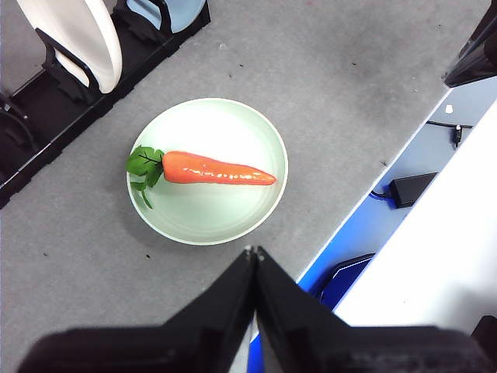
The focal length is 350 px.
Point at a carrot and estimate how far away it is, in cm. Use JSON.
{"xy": [183, 167], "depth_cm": 43.7}
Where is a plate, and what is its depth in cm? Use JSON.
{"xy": [218, 128], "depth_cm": 48.7}
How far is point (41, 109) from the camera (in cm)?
50.8
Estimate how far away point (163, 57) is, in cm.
53.7
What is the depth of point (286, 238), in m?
0.435
